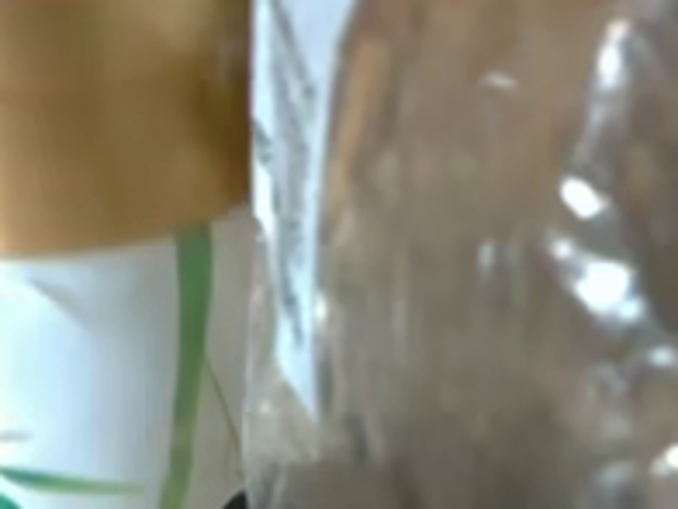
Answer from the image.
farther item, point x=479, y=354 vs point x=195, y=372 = point x=195, y=372
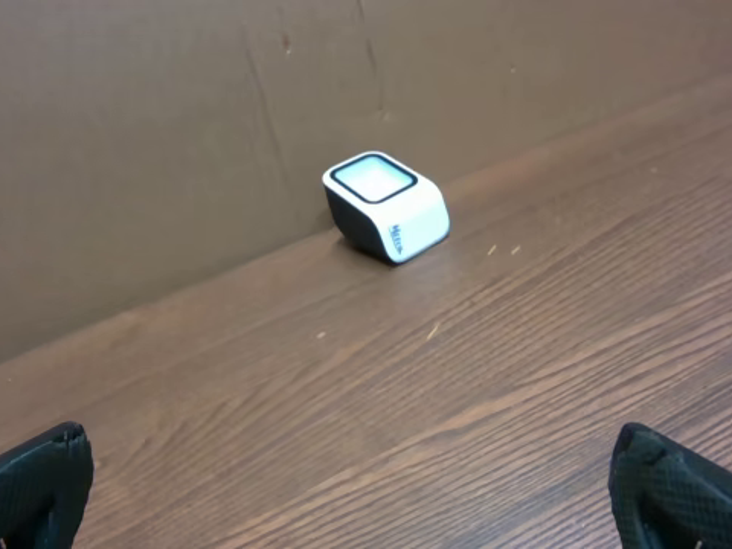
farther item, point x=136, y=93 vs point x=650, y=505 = point x=136, y=93
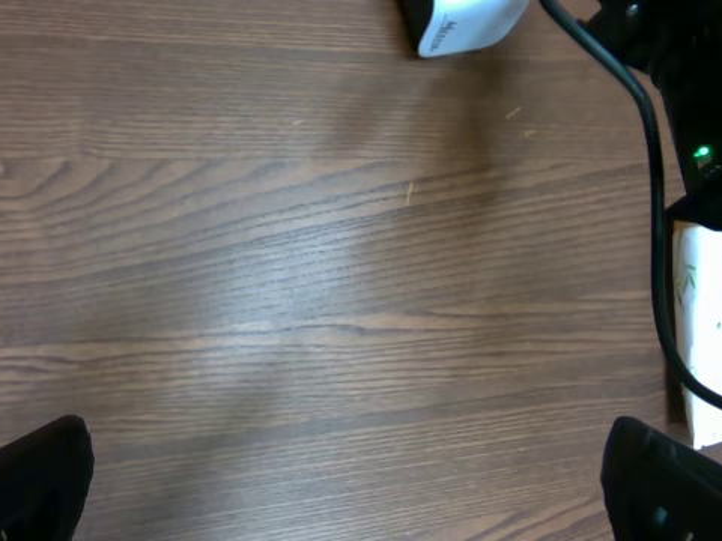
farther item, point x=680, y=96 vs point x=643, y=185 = point x=643, y=185
